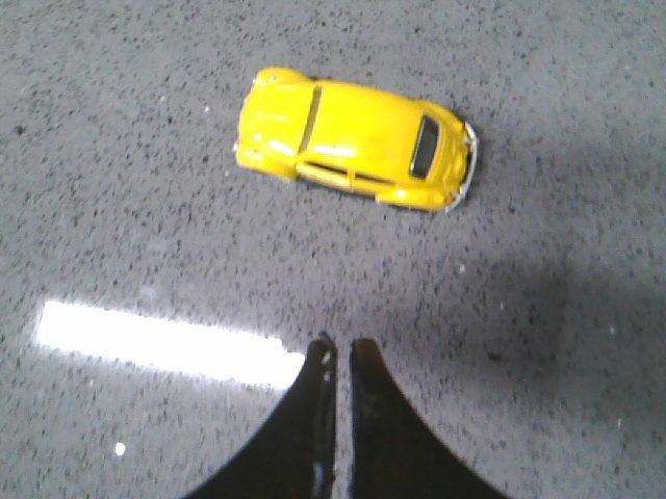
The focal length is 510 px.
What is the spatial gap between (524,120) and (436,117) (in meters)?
0.052

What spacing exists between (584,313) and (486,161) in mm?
81

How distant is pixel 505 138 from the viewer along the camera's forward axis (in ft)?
0.783

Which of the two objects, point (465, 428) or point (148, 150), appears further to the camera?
point (148, 150)

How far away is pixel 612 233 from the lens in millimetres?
231

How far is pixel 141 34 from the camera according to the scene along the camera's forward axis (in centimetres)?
25.8

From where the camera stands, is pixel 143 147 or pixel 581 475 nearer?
pixel 581 475

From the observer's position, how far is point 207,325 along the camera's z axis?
0.243 m

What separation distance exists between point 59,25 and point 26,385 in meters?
0.180

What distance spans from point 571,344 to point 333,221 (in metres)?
0.120

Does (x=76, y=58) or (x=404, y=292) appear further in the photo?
(x=76, y=58)

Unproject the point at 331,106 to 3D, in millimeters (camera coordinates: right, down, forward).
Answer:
(-2, -54, 208)

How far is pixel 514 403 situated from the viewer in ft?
0.750

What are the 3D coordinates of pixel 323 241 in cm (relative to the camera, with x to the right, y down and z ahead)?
(-0.7, 0.1, 24.2)

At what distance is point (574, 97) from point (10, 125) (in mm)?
276

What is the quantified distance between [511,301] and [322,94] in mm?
125

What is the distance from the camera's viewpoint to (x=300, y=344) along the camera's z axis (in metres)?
0.239

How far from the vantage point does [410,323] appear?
235 millimetres

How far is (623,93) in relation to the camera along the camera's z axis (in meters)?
0.236

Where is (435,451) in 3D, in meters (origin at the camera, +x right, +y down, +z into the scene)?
(0.014, 0.030, 0.072)

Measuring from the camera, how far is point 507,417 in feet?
0.750
